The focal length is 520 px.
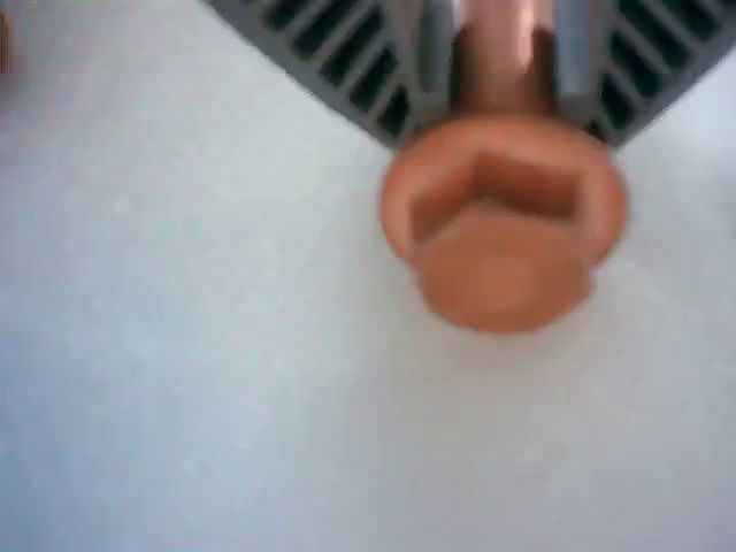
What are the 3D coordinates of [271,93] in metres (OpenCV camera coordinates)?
(-0.020, -0.038, 0.108)

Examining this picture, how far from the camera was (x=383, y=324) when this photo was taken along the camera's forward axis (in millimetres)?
142

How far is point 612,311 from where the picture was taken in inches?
5.28

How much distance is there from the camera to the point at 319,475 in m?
0.184

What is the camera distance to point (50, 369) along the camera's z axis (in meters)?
0.161

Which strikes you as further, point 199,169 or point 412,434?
point 412,434

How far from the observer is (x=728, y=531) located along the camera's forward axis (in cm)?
18.6

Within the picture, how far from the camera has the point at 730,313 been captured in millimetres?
132

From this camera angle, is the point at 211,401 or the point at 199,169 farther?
the point at 211,401

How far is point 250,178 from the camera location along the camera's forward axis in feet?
0.391

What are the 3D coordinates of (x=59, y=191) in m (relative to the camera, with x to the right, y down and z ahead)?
(-0.074, -0.020, 0.124)

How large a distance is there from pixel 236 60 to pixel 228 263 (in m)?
0.051

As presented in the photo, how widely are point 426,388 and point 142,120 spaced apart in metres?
0.104

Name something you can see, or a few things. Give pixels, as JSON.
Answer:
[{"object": "copper bolt", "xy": [500, 230]}]

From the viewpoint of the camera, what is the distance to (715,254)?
12.3 centimetres

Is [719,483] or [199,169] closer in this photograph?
[199,169]

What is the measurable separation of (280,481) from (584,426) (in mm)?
106

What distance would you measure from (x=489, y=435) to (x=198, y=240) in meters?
0.107
